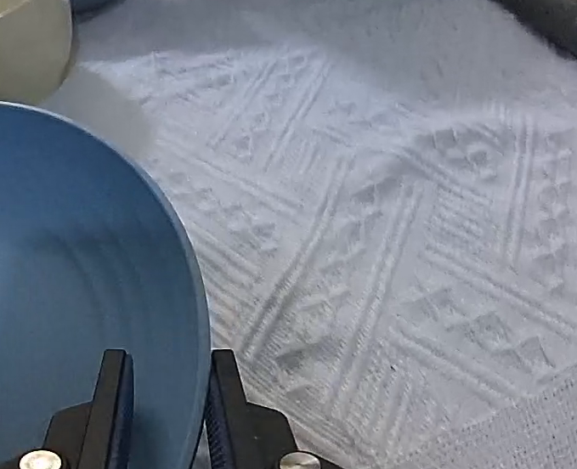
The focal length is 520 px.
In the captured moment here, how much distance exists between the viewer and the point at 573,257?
16.2 cm

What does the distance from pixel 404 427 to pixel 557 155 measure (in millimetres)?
133

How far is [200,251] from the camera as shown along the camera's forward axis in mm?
181

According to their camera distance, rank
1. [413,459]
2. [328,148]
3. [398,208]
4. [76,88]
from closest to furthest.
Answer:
[413,459]
[398,208]
[328,148]
[76,88]

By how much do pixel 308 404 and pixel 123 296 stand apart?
0.200 ft

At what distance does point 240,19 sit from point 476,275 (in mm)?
231

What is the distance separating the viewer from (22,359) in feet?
0.46

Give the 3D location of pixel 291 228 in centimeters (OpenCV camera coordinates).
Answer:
(0.1, -0.2, 18.3)

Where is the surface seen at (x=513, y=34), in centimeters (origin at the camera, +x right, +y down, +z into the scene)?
(13.8, -11.3, 27.2)

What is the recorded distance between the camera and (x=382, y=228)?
0.587 ft

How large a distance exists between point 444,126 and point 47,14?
0.678 feet

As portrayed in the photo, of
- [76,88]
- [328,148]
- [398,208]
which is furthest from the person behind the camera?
[76,88]

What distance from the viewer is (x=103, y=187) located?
0.509 ft

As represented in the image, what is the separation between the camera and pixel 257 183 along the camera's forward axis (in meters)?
0.20

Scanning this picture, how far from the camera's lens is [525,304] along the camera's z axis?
152mm

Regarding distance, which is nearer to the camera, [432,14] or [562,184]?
[562,184]

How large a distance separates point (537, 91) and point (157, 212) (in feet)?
0.64

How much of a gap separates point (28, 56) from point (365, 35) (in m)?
0.19

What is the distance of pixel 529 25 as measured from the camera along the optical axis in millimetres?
286

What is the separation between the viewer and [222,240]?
18.3cm

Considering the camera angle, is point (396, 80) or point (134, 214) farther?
point (396, 80)

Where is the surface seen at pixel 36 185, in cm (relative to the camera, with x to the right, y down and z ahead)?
(-8.7, -1.7, 16.5)

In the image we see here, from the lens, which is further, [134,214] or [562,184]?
[562,184]
